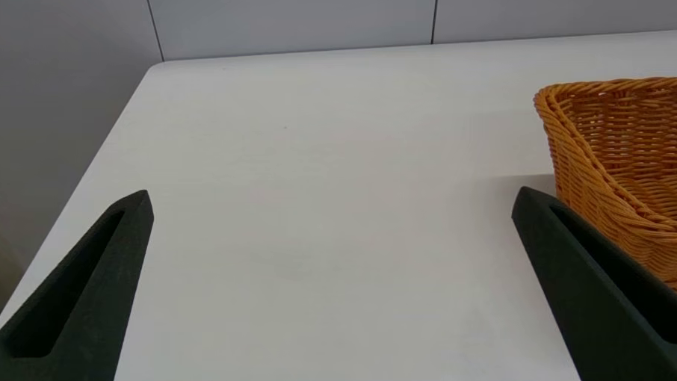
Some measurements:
Q1. What's the depth to the spot at pixel (15, 163)? Report lengths in inches. Leave out the unit.
A1. 32.1

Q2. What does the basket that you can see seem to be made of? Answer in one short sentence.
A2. It seems to be made of woven wicker or a wicker-like material.

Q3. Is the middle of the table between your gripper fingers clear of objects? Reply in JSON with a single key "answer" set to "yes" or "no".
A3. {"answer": "yes"}

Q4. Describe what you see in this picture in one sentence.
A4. Two dark gripper fingers reach over a mostly empty white table, with an orange-brown woven basket at the right edge and grey panels behind.

Q5. Of the spot at pixel (426, 148) and the spot at pixel (168, 22), which lies nearer to the camera?
A5. spot at pixel (426, 148)

